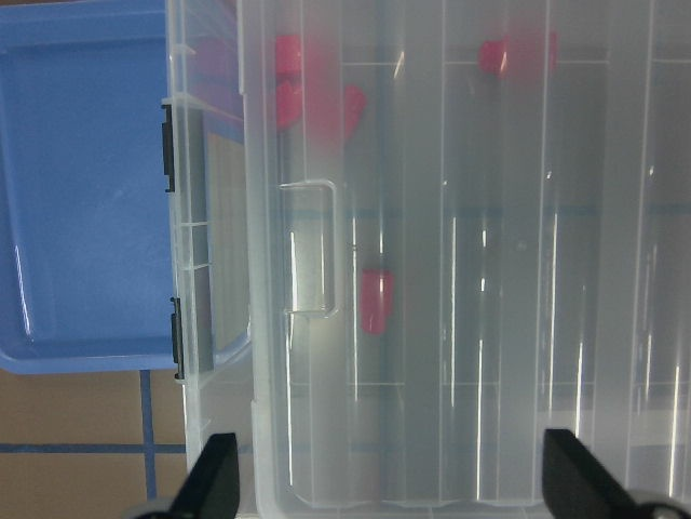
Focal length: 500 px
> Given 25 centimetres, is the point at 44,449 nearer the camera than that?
no
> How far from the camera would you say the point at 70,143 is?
46.4 centimetres
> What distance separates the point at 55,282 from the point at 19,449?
17.9 centimetres
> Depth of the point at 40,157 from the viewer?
46.6 centimetres
